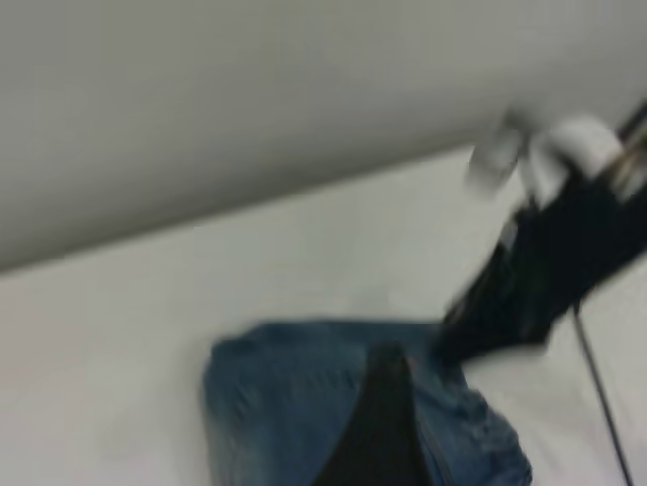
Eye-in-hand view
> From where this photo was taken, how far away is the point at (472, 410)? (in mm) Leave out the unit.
556
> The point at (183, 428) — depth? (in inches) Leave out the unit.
21.1
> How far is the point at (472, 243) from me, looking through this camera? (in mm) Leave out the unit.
734
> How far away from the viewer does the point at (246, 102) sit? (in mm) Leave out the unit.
659
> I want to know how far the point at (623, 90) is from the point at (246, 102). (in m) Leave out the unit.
0.723
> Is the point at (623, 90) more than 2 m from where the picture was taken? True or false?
false
